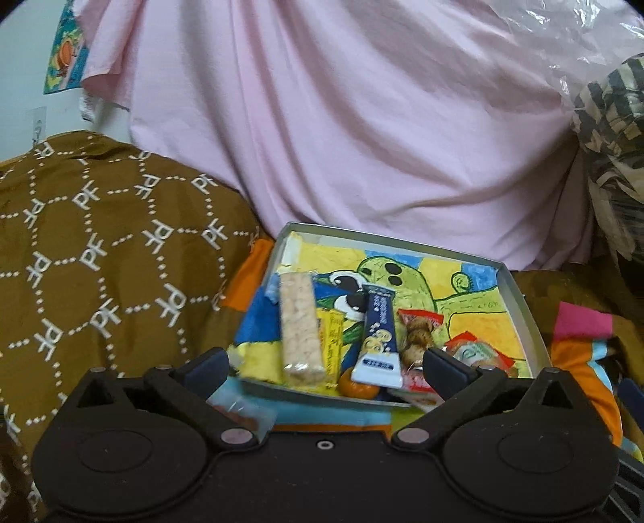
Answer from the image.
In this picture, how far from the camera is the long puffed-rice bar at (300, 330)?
28 cm.
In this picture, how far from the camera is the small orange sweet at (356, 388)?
25 cm.
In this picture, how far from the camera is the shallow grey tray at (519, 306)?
37 cm.
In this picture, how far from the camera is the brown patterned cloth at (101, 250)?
24 cm.
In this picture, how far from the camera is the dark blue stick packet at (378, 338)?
29 cm.
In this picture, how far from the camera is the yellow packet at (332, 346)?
30 cm.
